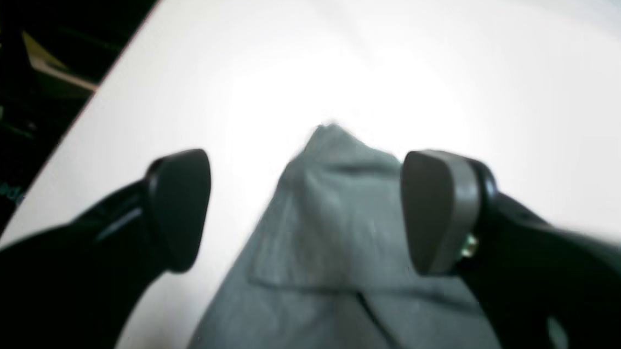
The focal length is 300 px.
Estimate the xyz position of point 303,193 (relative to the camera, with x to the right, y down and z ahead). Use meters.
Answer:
(-0.006, 0.016, 0.246)

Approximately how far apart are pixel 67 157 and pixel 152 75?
109 millimetres

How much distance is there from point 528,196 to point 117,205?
276 millimetres

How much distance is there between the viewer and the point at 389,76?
0.927 feet

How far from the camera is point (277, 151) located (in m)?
0.262

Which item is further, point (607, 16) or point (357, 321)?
point (607, 16)

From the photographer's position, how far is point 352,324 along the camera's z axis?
20.9 centimetres

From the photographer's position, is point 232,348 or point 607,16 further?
point 607,16

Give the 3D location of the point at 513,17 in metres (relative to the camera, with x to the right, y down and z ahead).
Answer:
(0.201, -0.155, 0.299)

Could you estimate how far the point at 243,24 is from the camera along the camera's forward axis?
1.028 feet

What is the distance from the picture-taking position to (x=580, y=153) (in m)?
0.246

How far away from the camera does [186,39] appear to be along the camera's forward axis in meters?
0.310

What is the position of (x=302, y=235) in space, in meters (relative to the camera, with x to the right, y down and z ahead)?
(-0.006, 0.048, 0.235)

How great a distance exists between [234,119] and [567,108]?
11.63 inches

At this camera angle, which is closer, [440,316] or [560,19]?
[440,316]

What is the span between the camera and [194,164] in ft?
0.298

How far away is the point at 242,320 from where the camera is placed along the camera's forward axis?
0.693 feet

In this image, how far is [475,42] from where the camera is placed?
0.291m

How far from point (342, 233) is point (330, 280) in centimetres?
3.7

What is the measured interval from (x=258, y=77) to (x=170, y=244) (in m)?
0.241

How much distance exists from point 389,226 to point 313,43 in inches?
7.60
